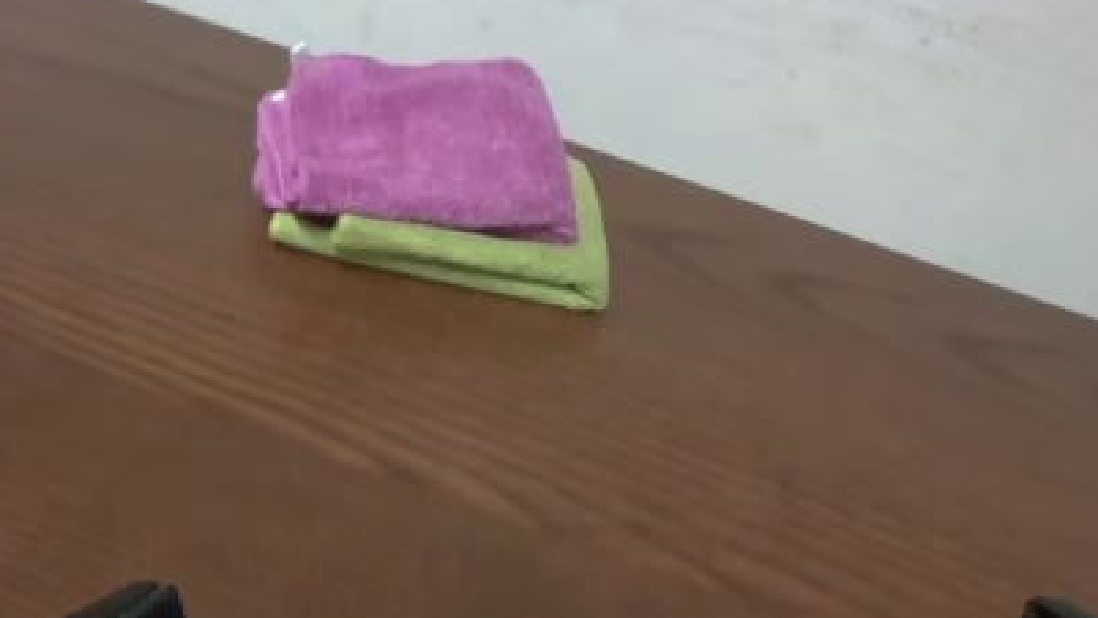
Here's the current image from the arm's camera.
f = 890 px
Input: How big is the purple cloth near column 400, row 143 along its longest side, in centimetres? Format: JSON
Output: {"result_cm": 15.3}
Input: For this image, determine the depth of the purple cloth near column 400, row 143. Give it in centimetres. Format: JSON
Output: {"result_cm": 44.0}
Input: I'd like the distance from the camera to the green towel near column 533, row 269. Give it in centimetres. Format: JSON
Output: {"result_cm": 44.0}
